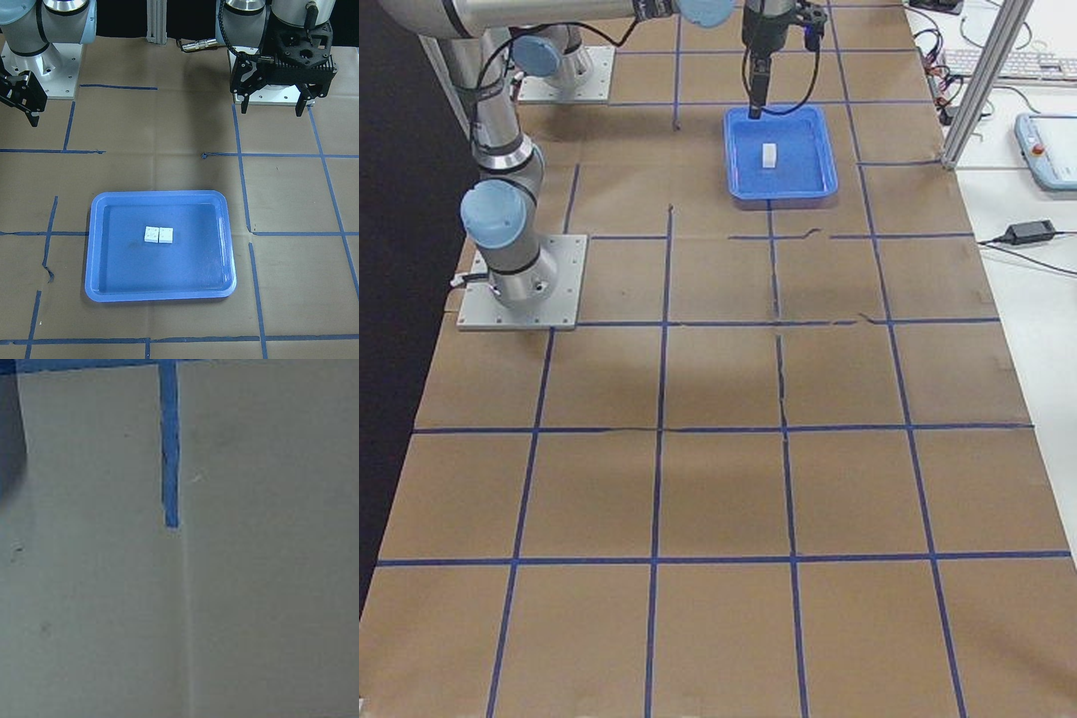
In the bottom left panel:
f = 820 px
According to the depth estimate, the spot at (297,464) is 0.483 m from the camera.
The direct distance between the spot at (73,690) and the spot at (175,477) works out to 0.149 m.
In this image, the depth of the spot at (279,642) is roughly 0.514 m.
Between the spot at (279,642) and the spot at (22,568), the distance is 0.164 m.
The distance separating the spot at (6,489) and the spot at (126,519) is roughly 0.073 m.
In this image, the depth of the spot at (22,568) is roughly 0.491 m.
